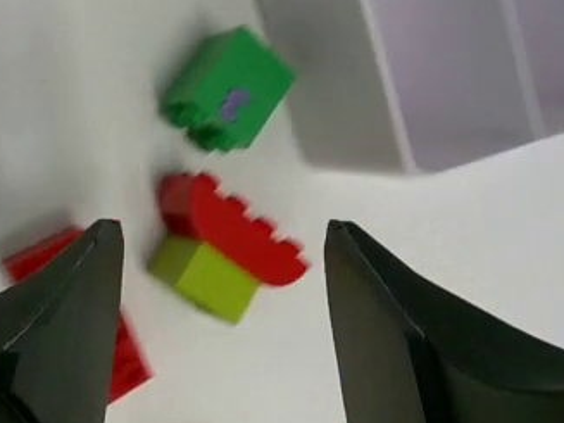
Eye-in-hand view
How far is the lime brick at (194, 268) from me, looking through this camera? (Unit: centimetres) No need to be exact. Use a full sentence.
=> The lime brick at (194, 268) is at a depth of 25 centimetres.
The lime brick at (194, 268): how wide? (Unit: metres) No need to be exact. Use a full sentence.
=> The physical width of the lime brick at (194, 268) comes out to 0.02 metres.
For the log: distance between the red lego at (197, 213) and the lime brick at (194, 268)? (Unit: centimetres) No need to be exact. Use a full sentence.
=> The estimated distance from the lime brick at (194, 268) to the red lego at (197, 213) is 2 centimetres.
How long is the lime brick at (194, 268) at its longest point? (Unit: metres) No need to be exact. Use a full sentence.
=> At full length, the lime brick at (194, 268) measures close to 0.04 metres.
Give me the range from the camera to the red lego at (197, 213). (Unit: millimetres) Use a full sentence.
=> The distance from the camera to the red lego at (197, 213) is 256 millimetres.
